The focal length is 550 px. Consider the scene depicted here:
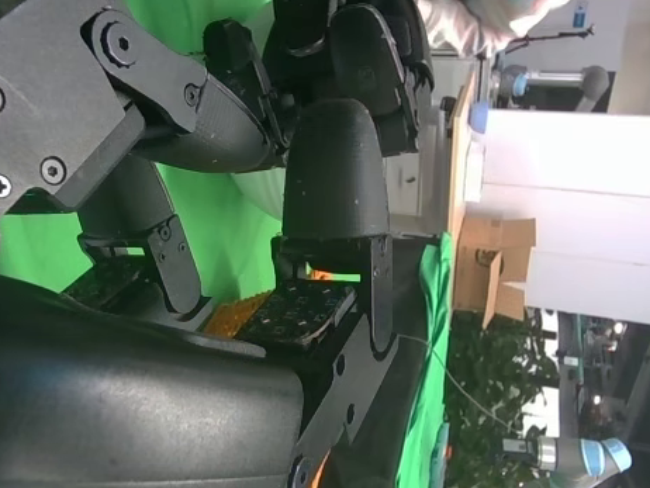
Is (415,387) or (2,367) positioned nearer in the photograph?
(2,367)

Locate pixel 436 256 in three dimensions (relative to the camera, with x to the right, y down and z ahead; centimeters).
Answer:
(26.9, 3.1, 133.0)

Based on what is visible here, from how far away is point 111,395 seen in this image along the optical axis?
0.248 feet

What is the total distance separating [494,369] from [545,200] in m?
2.119

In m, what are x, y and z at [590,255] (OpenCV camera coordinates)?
(1.162, 0.050, 2.422)

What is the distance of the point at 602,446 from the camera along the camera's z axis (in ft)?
3.908

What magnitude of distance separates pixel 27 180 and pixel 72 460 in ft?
0.176

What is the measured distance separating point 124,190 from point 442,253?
1.216 meters

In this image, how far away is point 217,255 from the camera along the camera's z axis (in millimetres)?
433

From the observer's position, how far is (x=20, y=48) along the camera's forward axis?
96 mm

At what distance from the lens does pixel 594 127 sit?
209.2 centimetres

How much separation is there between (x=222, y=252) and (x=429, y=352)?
0.805 metres

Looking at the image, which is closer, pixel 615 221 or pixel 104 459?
pixel 104 459

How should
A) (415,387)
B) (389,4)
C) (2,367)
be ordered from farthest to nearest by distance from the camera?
(415,387)
(389,4)
(2,367)

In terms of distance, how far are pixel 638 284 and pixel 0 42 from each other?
279.0 cm

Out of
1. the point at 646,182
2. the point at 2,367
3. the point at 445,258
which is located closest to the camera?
the point at 2,367

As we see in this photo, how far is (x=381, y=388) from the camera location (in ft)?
3.549

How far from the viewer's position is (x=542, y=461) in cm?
118.5

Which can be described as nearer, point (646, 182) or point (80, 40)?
point (80, 40)

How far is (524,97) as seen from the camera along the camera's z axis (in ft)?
8.190

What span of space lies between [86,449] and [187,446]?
1.8cm

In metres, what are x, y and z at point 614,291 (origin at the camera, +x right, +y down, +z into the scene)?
(1.316, 0.219, 2.512)

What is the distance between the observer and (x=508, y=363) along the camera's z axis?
409.7 cm
